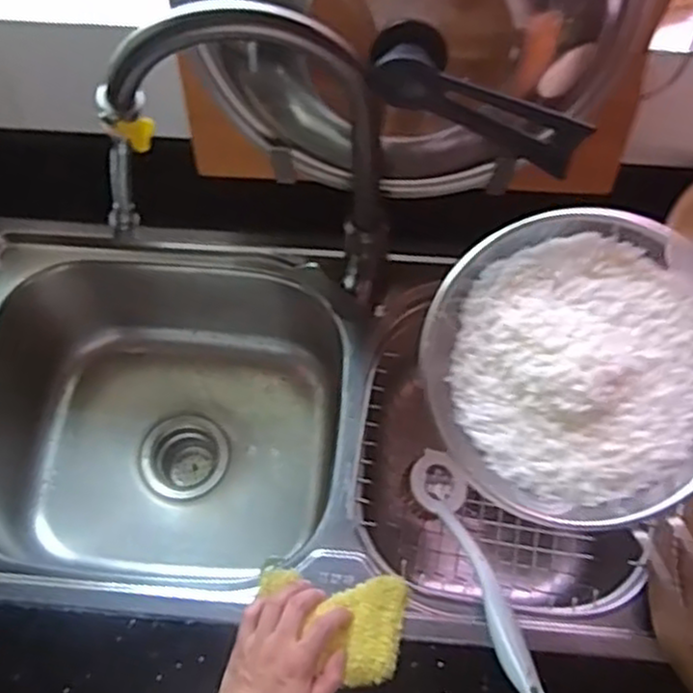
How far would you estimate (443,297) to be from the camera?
53.4cm

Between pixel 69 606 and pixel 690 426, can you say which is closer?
pixel 690 426

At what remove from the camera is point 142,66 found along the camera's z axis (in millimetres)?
538

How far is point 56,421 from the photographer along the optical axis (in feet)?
3.087

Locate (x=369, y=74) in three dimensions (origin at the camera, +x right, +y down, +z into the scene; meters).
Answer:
(0.015, -0.183, 0.529)

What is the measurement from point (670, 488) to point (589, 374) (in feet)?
0.312

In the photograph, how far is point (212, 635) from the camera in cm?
66.6

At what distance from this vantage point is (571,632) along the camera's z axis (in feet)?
2.185

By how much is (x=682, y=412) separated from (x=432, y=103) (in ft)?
0.911

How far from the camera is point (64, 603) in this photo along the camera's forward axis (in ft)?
2.249

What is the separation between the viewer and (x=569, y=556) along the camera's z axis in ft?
2.747

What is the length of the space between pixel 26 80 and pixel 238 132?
239 mm

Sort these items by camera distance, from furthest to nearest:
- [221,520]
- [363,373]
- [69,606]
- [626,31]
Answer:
1. [221,520]
2. [363,373]
3. [69,606]
4. [626,31]

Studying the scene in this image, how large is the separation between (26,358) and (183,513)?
0.851 ft

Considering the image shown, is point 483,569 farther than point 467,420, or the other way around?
point 483,569

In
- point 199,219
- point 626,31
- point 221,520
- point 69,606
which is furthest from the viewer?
point 199,219

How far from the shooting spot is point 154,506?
0.905 m

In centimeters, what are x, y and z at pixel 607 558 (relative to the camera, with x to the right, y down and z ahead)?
(28.0, 23.0, 80.8)

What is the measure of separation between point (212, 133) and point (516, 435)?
1.325ft

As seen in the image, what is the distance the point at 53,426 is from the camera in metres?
0.927

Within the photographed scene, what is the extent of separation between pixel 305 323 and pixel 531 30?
482mm

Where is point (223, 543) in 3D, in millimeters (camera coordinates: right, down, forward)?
(-153, 244, 917)

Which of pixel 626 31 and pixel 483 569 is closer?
pixel 626 31
